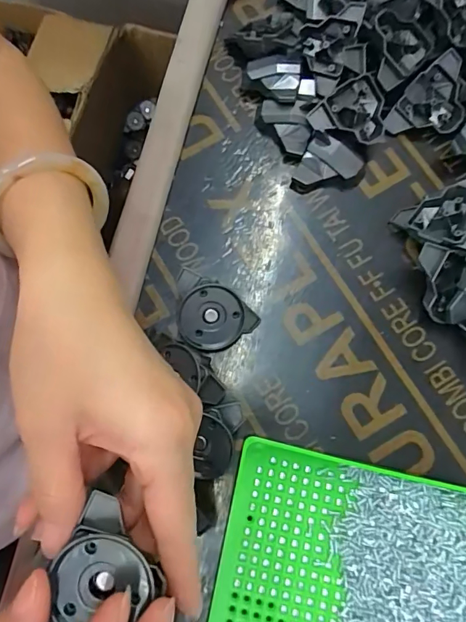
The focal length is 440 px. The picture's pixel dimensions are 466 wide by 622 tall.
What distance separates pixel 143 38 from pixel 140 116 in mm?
163

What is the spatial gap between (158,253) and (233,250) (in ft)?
0.17

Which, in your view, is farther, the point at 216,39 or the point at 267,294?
the point at 216,39

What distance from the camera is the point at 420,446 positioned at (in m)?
0.28

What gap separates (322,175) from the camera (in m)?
0.31

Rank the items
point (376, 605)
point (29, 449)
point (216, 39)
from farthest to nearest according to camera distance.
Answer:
point (216, 39), point (376, 605), point (29, 449)

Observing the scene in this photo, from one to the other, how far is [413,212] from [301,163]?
8.4cm

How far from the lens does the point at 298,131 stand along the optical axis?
0.32 m

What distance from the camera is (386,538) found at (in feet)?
0.82

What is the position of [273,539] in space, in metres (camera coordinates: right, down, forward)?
(0.023, 0.133, 0.259)

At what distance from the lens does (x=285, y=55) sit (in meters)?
0.31

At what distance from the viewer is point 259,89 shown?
32.3cm

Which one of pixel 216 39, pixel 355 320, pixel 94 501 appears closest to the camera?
pixel 94 501

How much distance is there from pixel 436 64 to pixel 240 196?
159mm

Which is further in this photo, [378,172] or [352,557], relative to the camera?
[378,172]

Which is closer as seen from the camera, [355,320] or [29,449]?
[29,449]

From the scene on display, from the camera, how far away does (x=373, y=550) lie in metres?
0.25

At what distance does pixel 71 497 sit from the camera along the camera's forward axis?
174 millimetres

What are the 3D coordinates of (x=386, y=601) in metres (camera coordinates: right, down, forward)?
(0.081, 0.154, 0.239)

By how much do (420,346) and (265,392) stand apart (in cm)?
10.6

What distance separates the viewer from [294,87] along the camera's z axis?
0.32m

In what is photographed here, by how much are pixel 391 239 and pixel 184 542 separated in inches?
9.30

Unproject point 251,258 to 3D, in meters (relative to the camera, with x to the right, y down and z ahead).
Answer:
(0.012, -0.036, 0.307)
